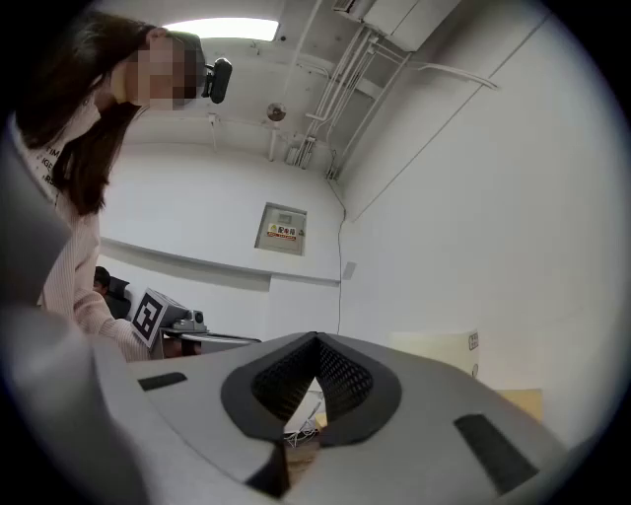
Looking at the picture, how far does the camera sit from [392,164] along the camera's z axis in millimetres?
1105

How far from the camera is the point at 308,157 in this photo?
1799 millimetres

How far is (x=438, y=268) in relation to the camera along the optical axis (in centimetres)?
67.2

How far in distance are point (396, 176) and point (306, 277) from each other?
116.9 centimetres

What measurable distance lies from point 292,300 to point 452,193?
4.430 feet

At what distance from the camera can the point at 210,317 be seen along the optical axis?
103.1 centimetres

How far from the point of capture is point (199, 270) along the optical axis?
1133 mm

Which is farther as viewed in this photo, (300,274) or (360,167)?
(360,167)

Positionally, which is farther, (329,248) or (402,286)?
(329,248)

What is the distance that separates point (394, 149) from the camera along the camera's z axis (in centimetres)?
108.6

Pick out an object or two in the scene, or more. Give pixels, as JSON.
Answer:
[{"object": "small label", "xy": [473, 342]}]

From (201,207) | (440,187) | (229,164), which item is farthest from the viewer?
(229,164)

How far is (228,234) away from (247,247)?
0.745 feet

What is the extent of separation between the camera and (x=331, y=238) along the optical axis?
159.6cm

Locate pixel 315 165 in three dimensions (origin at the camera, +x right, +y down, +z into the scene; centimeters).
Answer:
(-1.7, -125.7, 193.7)

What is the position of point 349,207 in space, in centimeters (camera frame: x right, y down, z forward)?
(38.6, -55.3, 172.2)

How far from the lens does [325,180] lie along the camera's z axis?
6.554 ft

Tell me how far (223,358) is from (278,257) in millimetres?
1283
